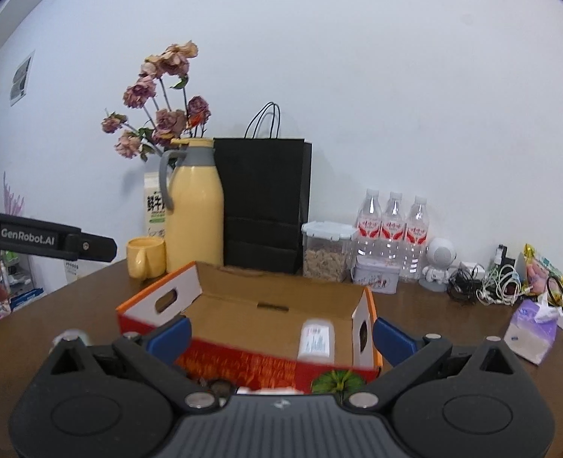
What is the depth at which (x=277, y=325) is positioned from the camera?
44.4cm

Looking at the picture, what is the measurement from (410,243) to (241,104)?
0.600 m

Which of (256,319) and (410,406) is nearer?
(410,406)

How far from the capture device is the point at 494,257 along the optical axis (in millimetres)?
625

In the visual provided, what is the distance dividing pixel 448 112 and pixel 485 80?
180 millimetres

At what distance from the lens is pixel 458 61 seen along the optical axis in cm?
55.7

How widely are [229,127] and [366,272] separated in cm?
55.3

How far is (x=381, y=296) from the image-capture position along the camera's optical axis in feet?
1.930

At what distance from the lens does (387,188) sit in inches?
27.11

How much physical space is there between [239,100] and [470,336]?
82.1 centimetres

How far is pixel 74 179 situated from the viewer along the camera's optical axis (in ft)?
3.314

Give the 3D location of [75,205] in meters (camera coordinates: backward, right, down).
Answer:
(-1.034, -0.947, -0.131)

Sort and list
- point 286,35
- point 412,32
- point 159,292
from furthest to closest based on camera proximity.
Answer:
point 286,35 > point 412,32 > point 159,292

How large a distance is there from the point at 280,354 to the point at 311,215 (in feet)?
1.473

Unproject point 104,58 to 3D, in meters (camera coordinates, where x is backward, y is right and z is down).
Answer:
(-0.866, -0.764, -0.764)

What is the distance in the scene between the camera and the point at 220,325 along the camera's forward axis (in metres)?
0.431

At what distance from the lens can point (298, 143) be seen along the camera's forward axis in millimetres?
614

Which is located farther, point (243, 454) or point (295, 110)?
point (295, 110)

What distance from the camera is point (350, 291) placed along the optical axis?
46.3 centimetres

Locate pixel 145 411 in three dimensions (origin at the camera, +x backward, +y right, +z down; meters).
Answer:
(-0.045, -0.029, 0.038)

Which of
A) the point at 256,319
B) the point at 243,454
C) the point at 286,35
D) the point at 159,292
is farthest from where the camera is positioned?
the point at 286,35

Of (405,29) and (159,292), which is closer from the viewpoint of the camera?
(159,292)

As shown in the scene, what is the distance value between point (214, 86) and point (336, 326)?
2.447 feet
